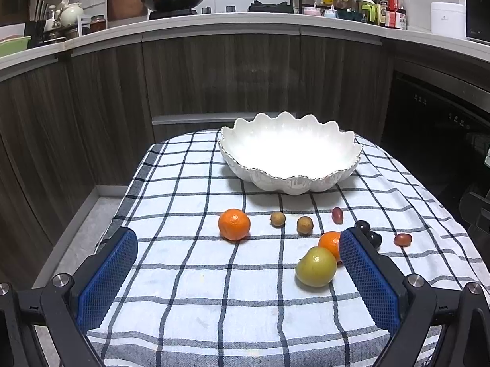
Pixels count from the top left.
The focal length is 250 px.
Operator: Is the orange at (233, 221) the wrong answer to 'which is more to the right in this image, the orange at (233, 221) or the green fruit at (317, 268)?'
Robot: Yes.
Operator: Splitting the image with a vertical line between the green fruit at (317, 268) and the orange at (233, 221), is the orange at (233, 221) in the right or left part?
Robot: Left.
